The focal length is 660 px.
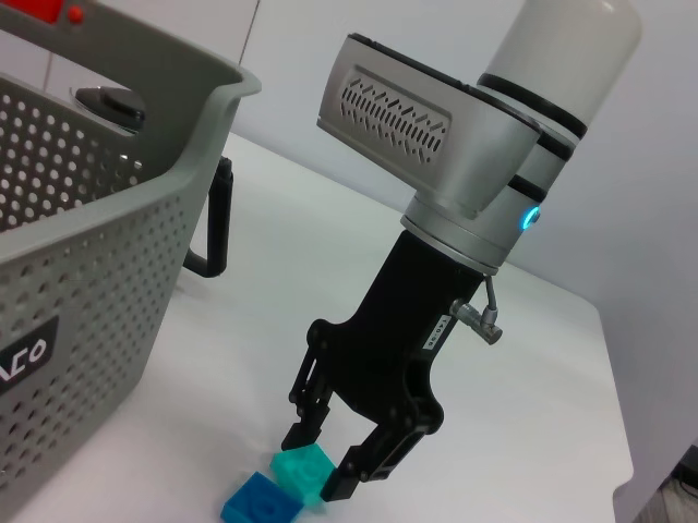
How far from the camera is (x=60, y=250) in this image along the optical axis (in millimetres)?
218

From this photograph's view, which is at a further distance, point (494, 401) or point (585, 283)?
point (585, 283)

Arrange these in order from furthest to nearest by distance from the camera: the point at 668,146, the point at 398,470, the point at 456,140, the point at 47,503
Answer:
the point at 668,146 → the point at 398,470 → the point at 47,503 → the point at 456,140

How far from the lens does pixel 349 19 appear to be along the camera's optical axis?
34.60 inches

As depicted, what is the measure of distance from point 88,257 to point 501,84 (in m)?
0.18

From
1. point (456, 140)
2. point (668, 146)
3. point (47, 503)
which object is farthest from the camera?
point (668, 146)

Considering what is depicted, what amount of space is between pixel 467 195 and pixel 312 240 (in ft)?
1.46

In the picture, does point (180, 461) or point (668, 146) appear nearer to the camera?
point (180, 461)

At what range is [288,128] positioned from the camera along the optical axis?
945 mm

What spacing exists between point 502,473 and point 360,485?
120 mm

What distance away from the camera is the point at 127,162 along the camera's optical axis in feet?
1.26

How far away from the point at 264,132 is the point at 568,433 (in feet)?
1.98

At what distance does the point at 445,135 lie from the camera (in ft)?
0.87

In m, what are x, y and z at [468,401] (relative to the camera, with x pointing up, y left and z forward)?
(-0.108, -0.101, 0.530)

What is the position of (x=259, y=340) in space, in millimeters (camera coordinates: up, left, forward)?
(-55, 61, 491)

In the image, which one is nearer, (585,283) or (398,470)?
(398,470)

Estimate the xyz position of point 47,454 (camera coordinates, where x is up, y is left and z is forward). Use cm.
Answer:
(-8.1, 12.6, 28.6)

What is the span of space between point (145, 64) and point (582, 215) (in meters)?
0.65

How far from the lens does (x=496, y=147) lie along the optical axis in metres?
0.26

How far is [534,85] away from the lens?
282mm

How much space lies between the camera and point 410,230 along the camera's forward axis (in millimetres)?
310

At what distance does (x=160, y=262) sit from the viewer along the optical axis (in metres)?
0.32

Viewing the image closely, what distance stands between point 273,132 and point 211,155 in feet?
2.19
